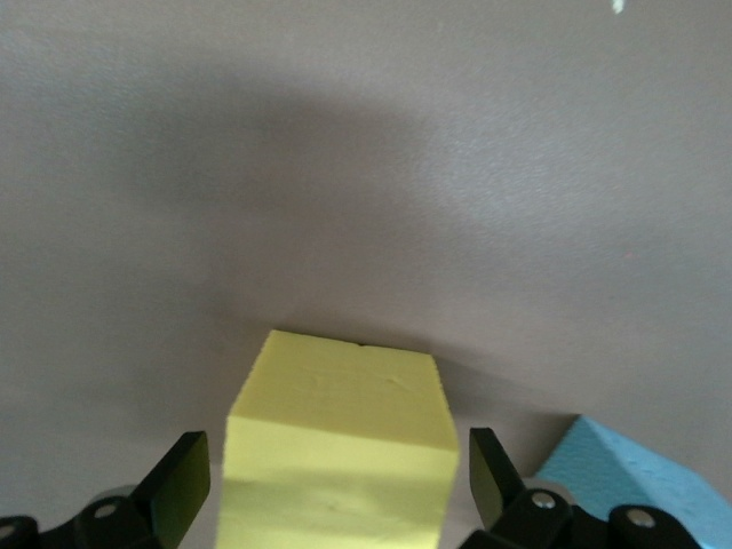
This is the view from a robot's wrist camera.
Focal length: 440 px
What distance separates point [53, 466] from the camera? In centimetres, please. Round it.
approximately 18 centimetres
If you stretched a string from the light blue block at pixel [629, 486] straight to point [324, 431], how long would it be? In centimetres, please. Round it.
approximately 11 centimetres
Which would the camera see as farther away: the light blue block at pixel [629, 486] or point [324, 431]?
the light blue block at pixel [629, 486]
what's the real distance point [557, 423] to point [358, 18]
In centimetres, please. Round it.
approximately 17 centimetres
